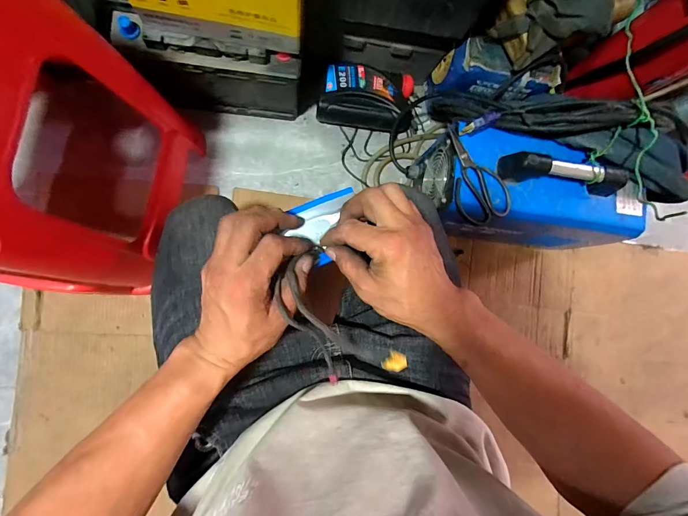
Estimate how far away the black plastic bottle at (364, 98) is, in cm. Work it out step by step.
Endpoints: (322, 90), (407, 104)
Actual size: about 19.0 cm
Size in the image = sqrt((407 - 322)^2 + (104 - 90)^2) = 86 px
Focal length: about 350 px
Distance from the camera = focal length * actual size / size in the image = 350 * 19.0 / 86 = 77.3 cm
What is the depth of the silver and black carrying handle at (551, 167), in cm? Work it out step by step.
Endpoints: (497, 163), (627, 183)
Actual size: about 20.9 cm
Size in the image = sqrt((627 - 497)^2 + (183 - 163)^2) = 132 px
Distance from the camera = focal length * actual size / size in the image = 350 * 20.9 / 132 = 55.4 cm
